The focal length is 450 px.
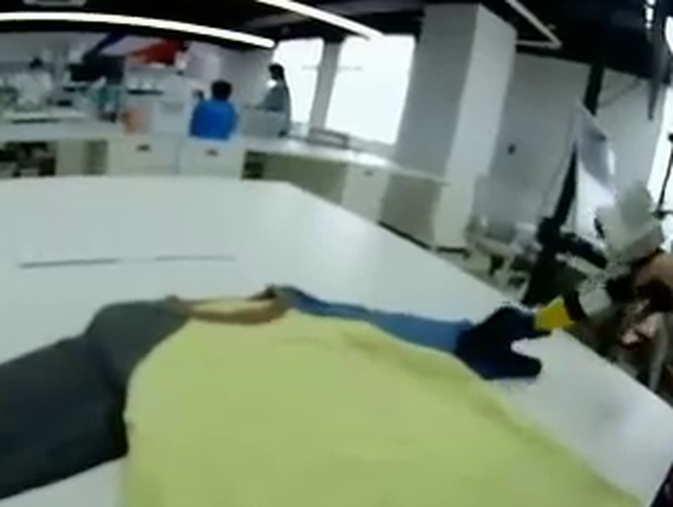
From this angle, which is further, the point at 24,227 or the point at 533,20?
the point at 533,20

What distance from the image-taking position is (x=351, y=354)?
42.1cm

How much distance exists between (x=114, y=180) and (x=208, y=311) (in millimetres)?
725

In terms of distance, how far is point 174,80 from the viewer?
8.147ft

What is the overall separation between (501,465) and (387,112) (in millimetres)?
5456

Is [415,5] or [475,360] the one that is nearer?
[475,360]

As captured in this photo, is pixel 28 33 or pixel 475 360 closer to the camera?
pixel 475 360

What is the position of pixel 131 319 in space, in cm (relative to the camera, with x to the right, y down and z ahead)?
(-17.9, 5.4, 36.5)

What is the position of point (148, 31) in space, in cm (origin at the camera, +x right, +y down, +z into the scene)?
(-249.8, -336.7, 564.7)

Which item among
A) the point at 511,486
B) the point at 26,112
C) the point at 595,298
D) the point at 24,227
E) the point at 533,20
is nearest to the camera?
the point at 511,486

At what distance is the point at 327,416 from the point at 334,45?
649.4cm

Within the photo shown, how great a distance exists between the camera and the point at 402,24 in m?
5.18

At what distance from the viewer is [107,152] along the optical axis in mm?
2185

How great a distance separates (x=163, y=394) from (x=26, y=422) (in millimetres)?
99

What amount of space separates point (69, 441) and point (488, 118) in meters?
4.82

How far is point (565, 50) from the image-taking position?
14.270 feet

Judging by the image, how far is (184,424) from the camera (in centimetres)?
26.7

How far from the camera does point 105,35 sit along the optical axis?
536.1 cm

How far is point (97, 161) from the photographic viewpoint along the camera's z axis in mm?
2447

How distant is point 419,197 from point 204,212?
3.61 meters

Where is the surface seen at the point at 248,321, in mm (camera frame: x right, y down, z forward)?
(-84, 66, 429)

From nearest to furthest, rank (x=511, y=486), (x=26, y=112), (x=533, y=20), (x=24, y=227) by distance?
(x=511, y=486), (x=24, y=227), (x=533, y=20), (x=26, y=112)

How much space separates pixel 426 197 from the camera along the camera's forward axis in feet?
13.81
